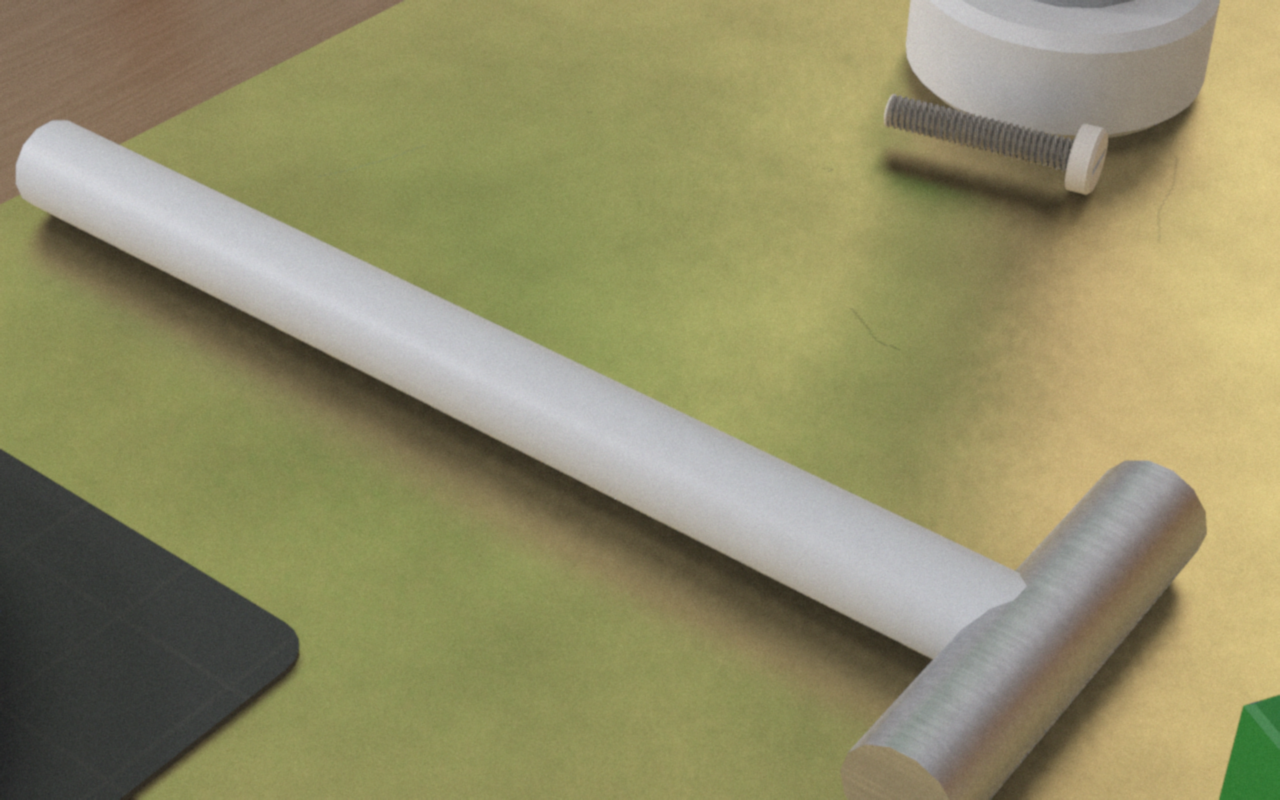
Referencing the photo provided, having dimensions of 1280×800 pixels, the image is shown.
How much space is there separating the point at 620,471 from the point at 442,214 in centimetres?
13.9

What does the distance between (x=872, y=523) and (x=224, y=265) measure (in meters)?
0.186

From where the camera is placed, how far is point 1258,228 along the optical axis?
64.0 cm

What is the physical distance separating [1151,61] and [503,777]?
0.306 metres

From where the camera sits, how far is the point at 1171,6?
666mm

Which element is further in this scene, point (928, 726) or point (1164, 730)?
point (1164, 730)

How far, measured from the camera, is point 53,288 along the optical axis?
23.86 inches

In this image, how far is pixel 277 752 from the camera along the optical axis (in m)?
0.479

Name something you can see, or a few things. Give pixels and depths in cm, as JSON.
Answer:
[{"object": "bolt", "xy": [1006, 139], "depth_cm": 65.1}]

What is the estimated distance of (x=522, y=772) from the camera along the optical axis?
0.476 m

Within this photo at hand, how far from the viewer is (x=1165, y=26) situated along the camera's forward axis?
0.658 m

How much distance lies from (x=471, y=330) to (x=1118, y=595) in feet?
0.543

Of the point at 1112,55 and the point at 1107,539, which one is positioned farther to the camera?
the point at 1112,55

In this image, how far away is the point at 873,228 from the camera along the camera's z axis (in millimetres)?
636

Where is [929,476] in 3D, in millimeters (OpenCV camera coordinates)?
(69, 18, 553)

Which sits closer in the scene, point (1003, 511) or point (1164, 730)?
point (1164, 730)

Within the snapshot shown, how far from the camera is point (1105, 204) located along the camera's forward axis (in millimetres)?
648

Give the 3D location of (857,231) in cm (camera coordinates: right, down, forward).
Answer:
(6.0, -4.6, 63.4)
